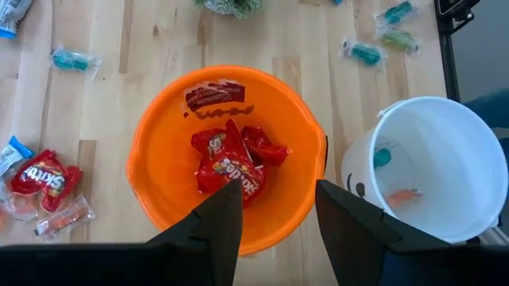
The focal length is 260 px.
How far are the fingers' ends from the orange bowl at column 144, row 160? 15.6 cm.
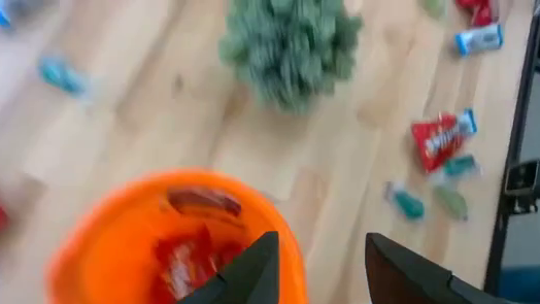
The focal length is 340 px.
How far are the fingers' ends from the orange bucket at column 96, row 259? 20.5 cm.
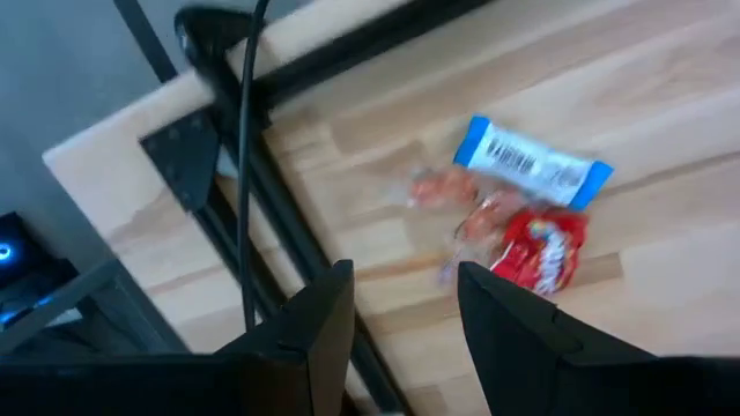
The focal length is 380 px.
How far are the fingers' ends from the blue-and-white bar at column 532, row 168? 15.6 cm.
